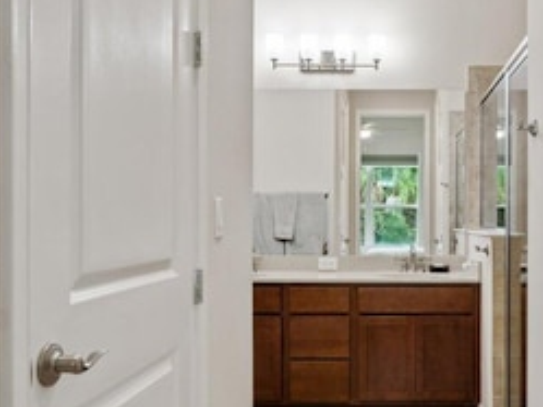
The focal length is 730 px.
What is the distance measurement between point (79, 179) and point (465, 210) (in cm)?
318

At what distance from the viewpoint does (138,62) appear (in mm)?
1444

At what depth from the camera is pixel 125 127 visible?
1.38 meters

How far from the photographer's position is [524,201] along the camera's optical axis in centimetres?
290

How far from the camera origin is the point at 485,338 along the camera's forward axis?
3.47 metres

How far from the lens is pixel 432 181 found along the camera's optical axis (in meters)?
4.15

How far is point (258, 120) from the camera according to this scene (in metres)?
4.45

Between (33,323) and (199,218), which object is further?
(199,218)

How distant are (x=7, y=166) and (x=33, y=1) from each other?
0.76 ft

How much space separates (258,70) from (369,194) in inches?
39.5

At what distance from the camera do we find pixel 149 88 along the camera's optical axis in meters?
1.51

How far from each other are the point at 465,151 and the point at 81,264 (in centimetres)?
322

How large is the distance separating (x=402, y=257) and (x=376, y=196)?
0.39 m

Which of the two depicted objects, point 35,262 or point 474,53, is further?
point 474,53

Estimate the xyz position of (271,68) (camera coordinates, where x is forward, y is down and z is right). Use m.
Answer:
(4.46, -0.81, 0.02)

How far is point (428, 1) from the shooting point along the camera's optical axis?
4259mm

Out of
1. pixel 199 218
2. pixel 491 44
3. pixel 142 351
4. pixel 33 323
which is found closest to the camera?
pixel 33 323

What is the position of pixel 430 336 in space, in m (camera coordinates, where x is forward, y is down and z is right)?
(3.67, 0.68, 0.82)

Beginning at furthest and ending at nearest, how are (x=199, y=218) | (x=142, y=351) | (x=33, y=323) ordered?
1. (x=199, y=218)
2. (x=142, y=351)
3. (x=33, y=323)

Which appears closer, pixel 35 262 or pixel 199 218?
pixel 35 262

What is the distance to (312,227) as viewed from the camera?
170 inches

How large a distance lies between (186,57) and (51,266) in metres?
0.79

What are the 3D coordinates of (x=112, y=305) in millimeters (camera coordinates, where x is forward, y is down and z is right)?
(1309, 176, -263)
